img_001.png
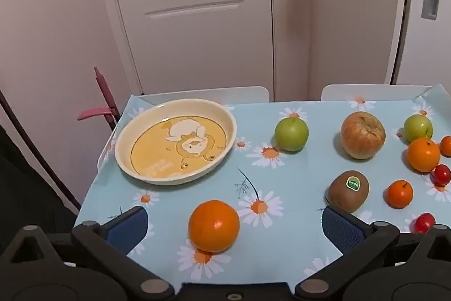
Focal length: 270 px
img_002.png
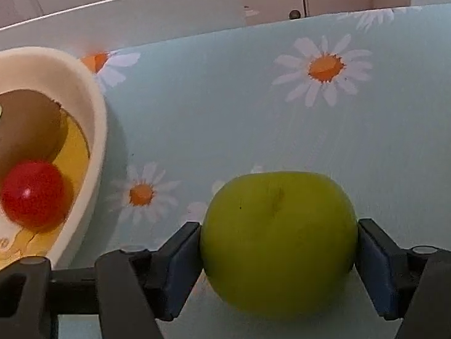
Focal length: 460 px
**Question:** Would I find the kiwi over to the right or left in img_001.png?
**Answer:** right

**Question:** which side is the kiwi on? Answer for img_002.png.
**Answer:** left

